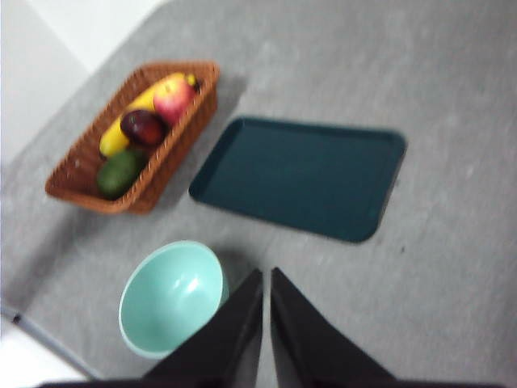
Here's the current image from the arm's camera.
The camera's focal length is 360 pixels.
Prompt: Am I, at my fingertips, closer than 98 cm to the avocado? Write 1 for yes and 0 for no.
Response: 1

Prompt: distance from fingertips to the dark flat tray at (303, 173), in cm?
Response: 35.6 cm.

Prompt: Relative to my gripper, is the bowl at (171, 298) on the left or the right?
Response: Left.

Prompt: How far is the bowl displaced vertically from the end effector's aim, in the end effector frame, in cm?
Response: Down 19.5 cm.

Prompt: How far does the TCP still need to travel forward to reach the level of the bowl, in cm?
Response: 24.6 cm.

